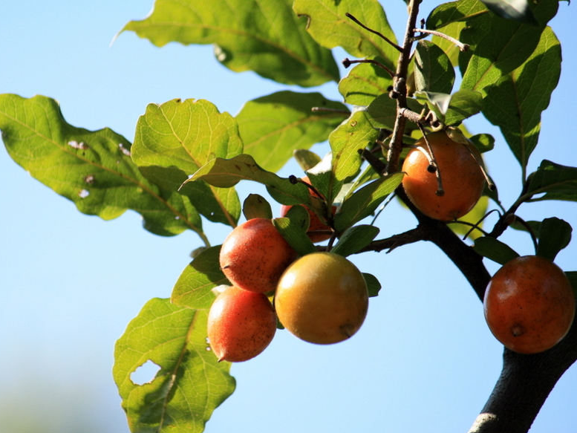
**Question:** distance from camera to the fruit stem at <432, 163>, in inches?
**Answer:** About 10.0 in.

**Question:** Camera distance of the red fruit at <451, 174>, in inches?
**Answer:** About 10.4 in.

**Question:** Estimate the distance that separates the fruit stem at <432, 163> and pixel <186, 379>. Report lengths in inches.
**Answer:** About 4.2 in.

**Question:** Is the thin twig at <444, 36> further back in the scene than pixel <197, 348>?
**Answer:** No.

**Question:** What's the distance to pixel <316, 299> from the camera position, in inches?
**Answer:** About 9.2 in.

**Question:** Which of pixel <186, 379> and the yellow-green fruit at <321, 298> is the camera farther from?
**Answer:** Pixel <186, 379>.

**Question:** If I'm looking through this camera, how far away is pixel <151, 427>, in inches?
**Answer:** About 12.4 in.

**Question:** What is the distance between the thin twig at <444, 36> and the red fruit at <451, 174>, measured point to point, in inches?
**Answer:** About 1.4 in.

